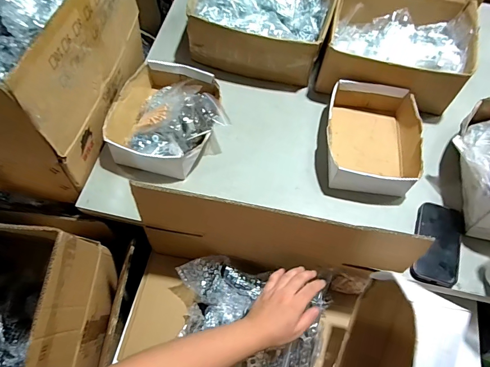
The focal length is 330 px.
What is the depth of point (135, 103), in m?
0.677
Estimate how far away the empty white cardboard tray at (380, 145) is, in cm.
70.9
